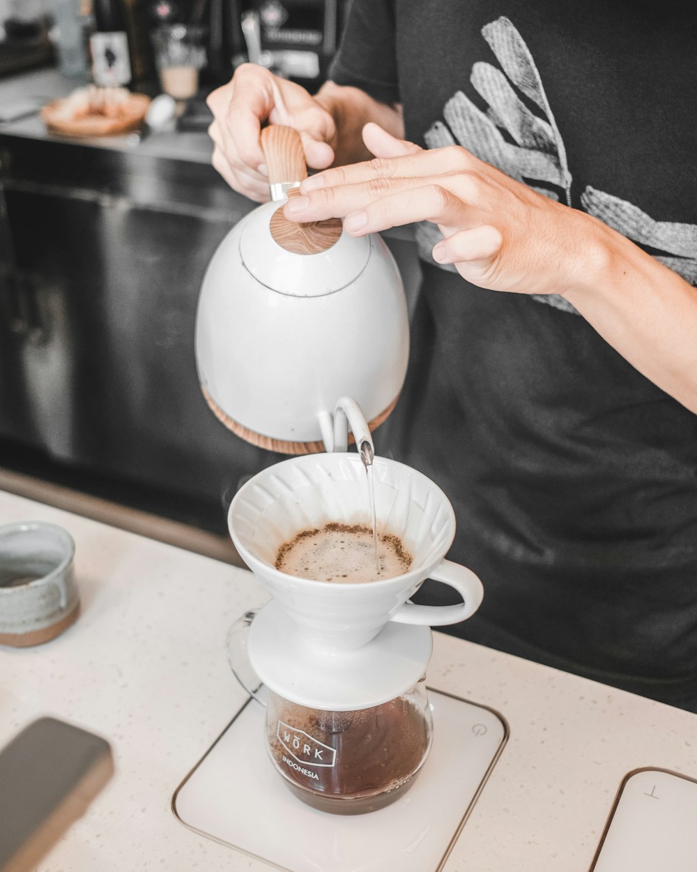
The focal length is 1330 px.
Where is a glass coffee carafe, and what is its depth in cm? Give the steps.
Location: (338, 732)
Opposite edges: (237, 621), (413, 778)
Apparent size = √((413 - 237)² + (778 - 621)²) = 236 px
Actual size ≈ 13.5 cm
Depth = focal length × actual size / apparent size = 1330 × 13.5 / 236 = 76.1 cm
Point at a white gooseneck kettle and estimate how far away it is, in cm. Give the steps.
Location: (297, 319)
Opposite edges: (289, 128), (305, 453)
Apparent size = √((305 - 289)² + (453 - 128)²) = 325 px
Actual size ≈ 19.5 cm
Depth = focal length × actual size / apparent size = 1330 × 19.5 / 325 = 79.8 cm
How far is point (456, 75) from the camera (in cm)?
104.9
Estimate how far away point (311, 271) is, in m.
0.781
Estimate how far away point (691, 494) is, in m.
1.060
